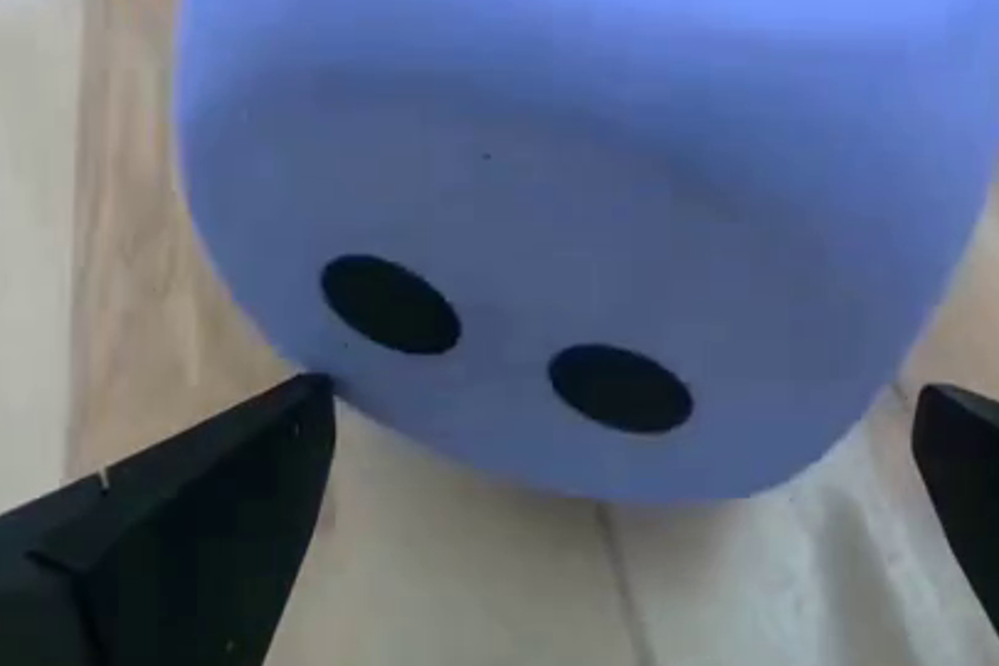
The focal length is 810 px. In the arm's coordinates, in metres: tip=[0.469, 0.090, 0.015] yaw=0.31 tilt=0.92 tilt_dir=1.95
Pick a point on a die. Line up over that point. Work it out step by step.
Die: at (603, 149)
Spot straight below the gripper: (630, 410)
Gap right in the picture: about -0.001 m
Gap up in the picture: about -0.001 m
Picture right, in the arm's axes = (cos(yaw), sin(yaw)) = (cos(0.31), sin(0.31)) = (0.952, 0.305)
Picture up, in the arm's axes = (-sin(yaw), cos(yaw)) = (-0.305, 0.952)
Move = gap right * picture right + gap up * picture up = -0.001 * (0.952, 0.305) + (-0.001) * (-0.305, 0.952) = (-0.001, -0.001) m
New position = tip + move = (0.469, 0.090) + (-0.001, -0.001) = (0.468, 0.089) m
Distance to move = sqrt((-0.001)^2 + (-0.001)^2) = 0.001 m
Lined up to begin with (within 0.02 m)? 0.001 < 0.02, so yes
